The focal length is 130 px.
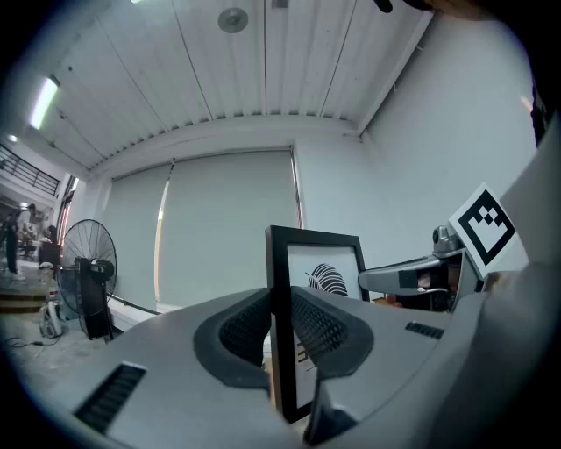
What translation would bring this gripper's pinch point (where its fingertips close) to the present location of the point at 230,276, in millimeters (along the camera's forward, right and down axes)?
(1422, -654, 621)

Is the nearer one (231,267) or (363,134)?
(231,267)

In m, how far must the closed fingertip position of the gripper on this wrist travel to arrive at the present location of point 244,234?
1.626

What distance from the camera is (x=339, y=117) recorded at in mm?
1831

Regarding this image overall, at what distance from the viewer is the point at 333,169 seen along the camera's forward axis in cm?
173.4

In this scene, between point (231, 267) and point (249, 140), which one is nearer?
point (231, 267)

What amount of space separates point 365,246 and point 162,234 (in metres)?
2.818

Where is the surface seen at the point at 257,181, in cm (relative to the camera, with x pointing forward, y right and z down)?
(183.1, -35.0, -58.8)

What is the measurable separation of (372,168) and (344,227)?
119.6 centimetres

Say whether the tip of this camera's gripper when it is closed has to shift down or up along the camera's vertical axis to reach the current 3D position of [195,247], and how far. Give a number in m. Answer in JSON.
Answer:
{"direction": "down", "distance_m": 0.278}

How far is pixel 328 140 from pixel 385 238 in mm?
1712

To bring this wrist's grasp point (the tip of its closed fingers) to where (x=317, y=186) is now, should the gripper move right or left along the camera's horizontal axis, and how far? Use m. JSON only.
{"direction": "right", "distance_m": 0.456}

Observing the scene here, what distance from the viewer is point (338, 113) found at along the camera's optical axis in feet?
5.714

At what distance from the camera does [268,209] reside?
175.3cm

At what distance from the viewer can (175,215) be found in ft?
5.402

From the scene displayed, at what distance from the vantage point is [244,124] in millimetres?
1656

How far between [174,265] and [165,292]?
45.4 cm

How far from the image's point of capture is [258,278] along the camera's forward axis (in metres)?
1.554

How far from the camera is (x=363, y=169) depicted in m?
1.796

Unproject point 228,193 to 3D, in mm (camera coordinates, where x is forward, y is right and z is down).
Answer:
(1766, -751, -417)

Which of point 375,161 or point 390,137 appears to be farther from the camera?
point 375,161

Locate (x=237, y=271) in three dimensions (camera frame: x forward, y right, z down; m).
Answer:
(1.553, -0.557, 0.606)

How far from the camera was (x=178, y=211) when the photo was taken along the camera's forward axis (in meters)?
1.660

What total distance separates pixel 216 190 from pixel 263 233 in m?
0.933

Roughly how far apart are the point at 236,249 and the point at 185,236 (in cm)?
77.0
